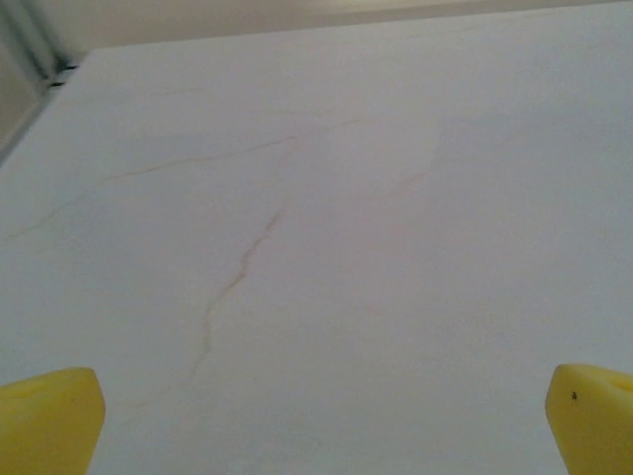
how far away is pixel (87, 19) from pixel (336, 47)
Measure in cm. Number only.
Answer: 24.6
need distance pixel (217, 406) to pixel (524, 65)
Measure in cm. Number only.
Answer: 29.9
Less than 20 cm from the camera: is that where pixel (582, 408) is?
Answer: Yes.
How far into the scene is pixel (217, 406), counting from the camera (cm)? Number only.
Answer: 18.7
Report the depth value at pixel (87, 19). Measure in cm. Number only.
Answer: 41.6
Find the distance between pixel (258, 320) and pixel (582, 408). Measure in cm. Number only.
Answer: 14.8
